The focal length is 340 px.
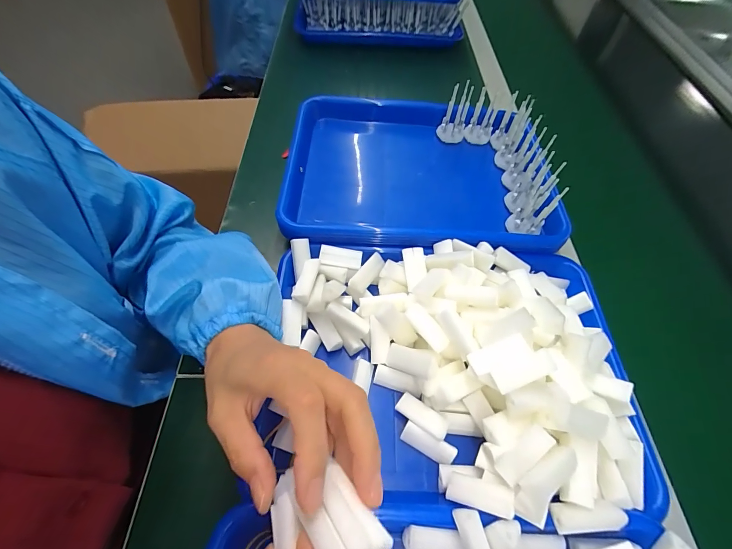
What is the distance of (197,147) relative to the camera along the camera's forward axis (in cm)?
84.1

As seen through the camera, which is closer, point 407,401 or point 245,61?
point 407,401

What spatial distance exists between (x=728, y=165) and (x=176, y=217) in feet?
6.14

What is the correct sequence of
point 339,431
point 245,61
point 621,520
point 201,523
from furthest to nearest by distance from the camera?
point 245,61
point 201,523
point 621,520
point 339,431

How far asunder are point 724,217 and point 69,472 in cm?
201.3

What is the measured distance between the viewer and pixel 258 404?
8.45 inches

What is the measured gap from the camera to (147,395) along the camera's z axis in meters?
0.29

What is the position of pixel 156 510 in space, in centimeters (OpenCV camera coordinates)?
(-17.7, 20.0, 29.0)

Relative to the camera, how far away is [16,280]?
0.18 m

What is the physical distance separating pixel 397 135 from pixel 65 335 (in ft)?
1.49

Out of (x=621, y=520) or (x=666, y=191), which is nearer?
(x=621, y=520)

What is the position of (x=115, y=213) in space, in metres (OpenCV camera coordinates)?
(-0.198, -0.048, 0.271)

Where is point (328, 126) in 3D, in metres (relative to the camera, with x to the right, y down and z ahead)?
(-0.054, -0.216, 0.499)

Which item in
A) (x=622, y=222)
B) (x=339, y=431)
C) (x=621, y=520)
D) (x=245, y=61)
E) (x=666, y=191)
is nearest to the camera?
(x=339, y=431)

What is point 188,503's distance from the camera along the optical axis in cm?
29.8

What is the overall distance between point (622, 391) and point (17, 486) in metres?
0.41

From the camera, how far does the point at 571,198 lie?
73.42 inches

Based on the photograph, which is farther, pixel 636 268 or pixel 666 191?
pixel 636 268

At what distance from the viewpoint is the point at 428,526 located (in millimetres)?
242

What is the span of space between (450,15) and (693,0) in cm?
87.2

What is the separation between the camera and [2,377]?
177 millimetres

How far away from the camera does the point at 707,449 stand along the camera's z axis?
574mm

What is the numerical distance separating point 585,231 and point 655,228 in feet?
1.08
